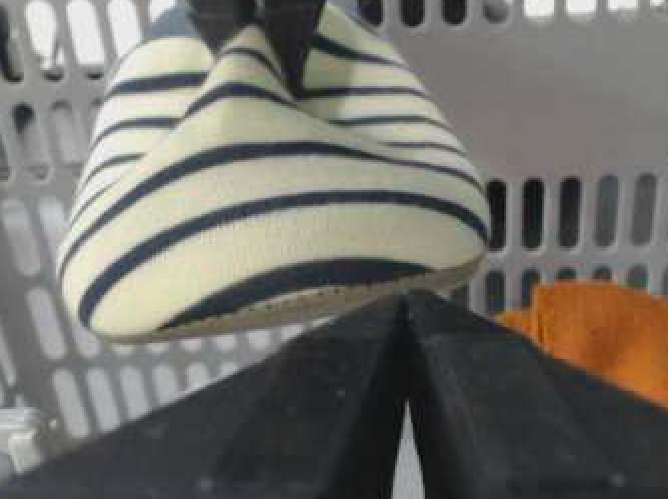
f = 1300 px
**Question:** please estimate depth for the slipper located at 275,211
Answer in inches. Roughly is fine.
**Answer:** 9in.

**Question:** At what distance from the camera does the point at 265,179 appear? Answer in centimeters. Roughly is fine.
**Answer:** 23cm.

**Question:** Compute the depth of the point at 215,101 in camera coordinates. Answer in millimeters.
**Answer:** 248mm.

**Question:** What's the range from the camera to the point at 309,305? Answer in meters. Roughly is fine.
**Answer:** 0.23m.

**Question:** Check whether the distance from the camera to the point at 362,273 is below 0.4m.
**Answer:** Yes.

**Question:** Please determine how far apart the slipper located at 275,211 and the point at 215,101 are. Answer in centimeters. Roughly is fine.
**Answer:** 3cm.

